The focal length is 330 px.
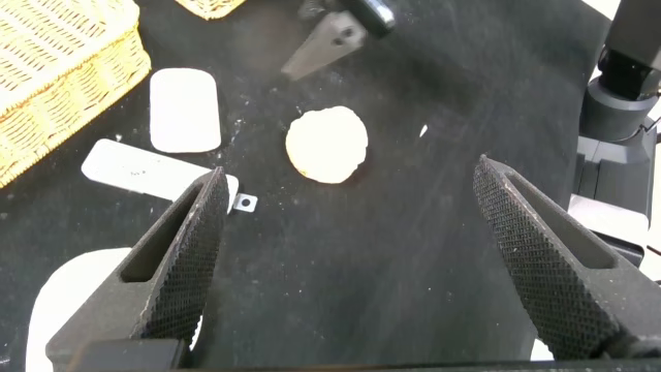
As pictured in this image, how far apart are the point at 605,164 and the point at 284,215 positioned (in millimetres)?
491

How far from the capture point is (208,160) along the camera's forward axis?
31.8 cm

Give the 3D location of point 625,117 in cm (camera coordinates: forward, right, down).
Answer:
(46.2, 42.2, -9.4)

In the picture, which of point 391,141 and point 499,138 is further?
point 499,138

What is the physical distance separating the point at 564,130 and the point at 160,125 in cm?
50.6

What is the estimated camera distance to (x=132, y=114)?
0.318m

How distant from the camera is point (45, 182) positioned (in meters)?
0.275

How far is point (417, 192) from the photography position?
361 millimetres

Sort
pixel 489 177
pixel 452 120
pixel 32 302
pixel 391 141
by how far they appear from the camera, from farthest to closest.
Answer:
pixel 452 120 > pixel 391 141 > pixel 32 302 > pixel 489 177

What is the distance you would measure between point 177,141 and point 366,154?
19.1 cm

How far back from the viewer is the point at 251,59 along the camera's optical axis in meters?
0.379

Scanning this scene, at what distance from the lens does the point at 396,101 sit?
0.406m

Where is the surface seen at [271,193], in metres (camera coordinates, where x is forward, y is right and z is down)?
(0.320, -0.051, 0.009)

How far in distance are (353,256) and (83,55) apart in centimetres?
28.0

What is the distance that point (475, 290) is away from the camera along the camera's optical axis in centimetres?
33.2

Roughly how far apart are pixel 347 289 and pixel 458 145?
0.223 m

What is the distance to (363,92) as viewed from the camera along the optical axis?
0.399 metres

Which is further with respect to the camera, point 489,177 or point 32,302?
point 32,302

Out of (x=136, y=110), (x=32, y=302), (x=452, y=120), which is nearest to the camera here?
(x=32, y=302)

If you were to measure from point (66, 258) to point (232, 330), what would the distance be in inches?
5.53

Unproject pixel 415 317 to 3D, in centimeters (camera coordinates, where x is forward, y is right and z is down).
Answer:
(30.5, 8.4, 12.2)

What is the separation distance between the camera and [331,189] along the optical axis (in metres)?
0.337

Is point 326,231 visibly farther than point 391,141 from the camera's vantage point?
No
